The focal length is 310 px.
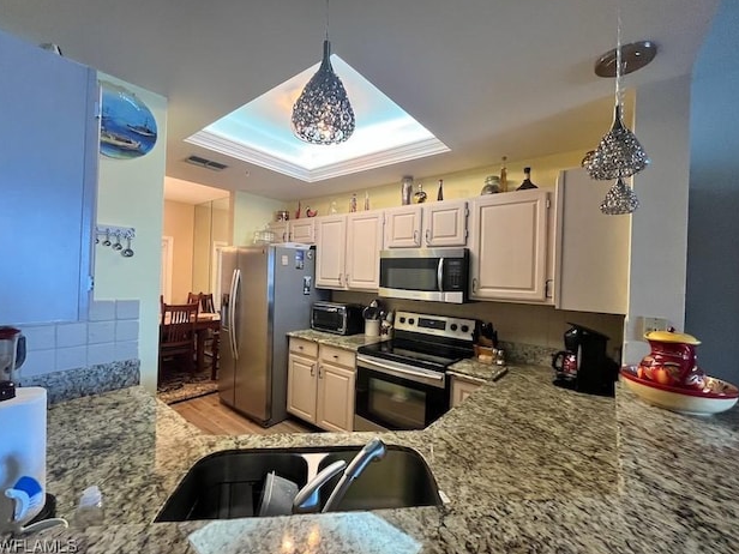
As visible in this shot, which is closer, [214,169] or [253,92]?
[253,92]

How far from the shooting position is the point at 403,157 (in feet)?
8.00

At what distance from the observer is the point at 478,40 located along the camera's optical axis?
3.95 ft

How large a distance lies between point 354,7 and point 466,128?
1062mm

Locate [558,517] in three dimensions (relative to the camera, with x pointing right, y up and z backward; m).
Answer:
(0.33, -0.42, -0.55)

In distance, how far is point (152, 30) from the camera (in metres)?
1.21

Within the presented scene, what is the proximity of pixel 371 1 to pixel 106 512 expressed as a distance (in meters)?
1.60

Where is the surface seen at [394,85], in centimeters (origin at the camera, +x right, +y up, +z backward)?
(12, 95, -152)

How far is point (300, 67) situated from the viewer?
141 cm

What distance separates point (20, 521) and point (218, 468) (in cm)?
45

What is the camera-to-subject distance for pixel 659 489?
67 centimetres

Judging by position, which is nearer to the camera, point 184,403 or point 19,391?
point 19,391

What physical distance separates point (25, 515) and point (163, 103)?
1.85 meters

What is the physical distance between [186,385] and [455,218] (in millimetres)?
3572

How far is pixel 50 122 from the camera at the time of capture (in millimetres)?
671

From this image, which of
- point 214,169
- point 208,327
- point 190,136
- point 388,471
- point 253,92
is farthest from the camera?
point 208,327

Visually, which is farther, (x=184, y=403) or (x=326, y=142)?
(x=184, y=403)

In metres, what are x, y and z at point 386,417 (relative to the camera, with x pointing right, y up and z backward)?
(0.13, -1.03, -2.27)

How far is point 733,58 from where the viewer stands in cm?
154

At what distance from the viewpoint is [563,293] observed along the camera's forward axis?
177 cm

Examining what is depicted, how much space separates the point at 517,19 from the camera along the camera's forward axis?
1.10 metres

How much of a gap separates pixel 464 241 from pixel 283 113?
1.67 m

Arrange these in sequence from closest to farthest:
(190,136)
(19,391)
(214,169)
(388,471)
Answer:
1. (19,391)
2. (388,471)
3. (190,136)
4. (214,169)
